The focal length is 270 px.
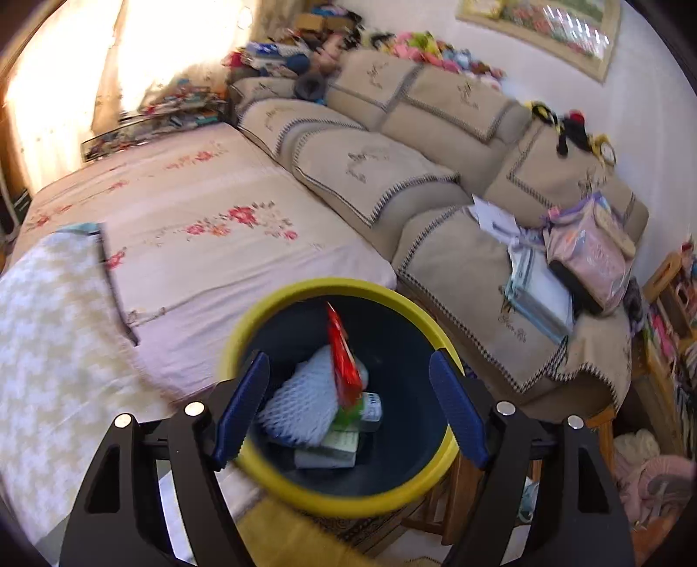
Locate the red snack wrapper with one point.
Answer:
[344, 362]

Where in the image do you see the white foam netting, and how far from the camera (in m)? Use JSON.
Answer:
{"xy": [305, 393], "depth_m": 0.271}

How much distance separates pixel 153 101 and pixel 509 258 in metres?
2.667

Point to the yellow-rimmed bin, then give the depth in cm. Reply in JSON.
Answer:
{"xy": [305, 290], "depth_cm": 26.2}

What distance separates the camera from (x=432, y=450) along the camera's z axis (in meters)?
0.217

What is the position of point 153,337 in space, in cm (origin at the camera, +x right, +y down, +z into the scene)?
(-55.0, 14.2, 61.6)

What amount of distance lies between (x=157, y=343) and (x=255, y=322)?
60.5 centimetres

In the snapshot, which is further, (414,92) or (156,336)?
(414,92)

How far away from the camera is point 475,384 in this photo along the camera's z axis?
8.4cm

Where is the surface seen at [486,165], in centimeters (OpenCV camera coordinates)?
(66.7, -58.2, 104.9)

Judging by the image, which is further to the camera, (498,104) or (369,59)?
(369,59)

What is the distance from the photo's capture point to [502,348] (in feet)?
2.260

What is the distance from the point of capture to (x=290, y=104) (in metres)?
1.315

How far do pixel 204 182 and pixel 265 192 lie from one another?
34.6 centimetres

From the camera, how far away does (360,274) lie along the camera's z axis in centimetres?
94.6

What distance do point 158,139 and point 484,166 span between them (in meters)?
2.179

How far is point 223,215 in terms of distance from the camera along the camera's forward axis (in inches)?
39.57

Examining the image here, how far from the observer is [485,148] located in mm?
1025

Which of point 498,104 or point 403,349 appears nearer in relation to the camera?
point 403,349

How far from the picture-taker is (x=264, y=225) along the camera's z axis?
3.323ft
